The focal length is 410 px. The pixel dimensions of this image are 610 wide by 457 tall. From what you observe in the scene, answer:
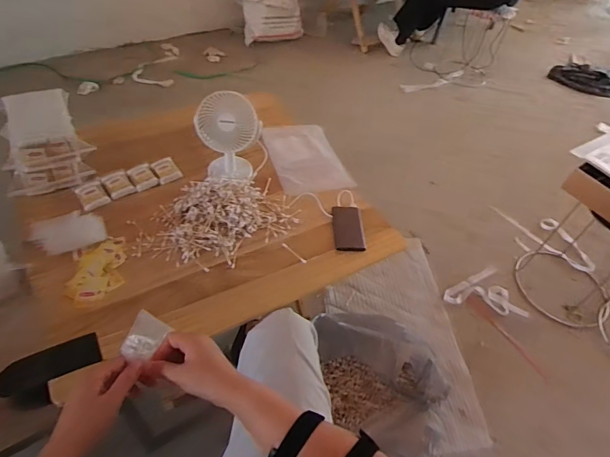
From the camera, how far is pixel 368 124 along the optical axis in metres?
2.178

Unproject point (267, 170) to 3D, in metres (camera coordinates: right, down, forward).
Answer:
(-0.101, -0.155, 1.106)

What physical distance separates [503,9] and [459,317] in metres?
1.915

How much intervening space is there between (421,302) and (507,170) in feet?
3.131

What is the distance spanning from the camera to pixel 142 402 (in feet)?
3.786

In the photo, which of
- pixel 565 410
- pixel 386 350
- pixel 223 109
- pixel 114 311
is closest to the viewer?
pixel 114 311

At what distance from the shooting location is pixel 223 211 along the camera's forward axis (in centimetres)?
95.9

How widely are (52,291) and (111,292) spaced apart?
0.197m

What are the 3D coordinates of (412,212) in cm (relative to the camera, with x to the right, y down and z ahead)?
(47.1, -6.9, 180.2)

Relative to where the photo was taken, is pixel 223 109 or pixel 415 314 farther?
pixel 415 314

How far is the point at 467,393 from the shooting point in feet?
4.198

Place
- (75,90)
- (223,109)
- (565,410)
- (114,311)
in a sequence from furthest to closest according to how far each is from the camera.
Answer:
(75,90) > (565,410) > (223,109) > (114,311)

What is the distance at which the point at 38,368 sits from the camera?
2.535 ft

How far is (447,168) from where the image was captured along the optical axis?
6.645 feet

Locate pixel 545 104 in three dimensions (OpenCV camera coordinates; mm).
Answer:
(1400, -724, 2395)

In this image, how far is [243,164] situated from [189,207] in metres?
0.211

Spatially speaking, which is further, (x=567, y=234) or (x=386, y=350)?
(x=567, y=234)

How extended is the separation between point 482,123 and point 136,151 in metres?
1.799

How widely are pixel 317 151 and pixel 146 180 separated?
48.0cm

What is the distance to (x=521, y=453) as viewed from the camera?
1277 millimetres

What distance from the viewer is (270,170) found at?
1110mm

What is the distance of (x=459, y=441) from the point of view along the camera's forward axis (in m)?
1.240

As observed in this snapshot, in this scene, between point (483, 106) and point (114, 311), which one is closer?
point (114, 311)
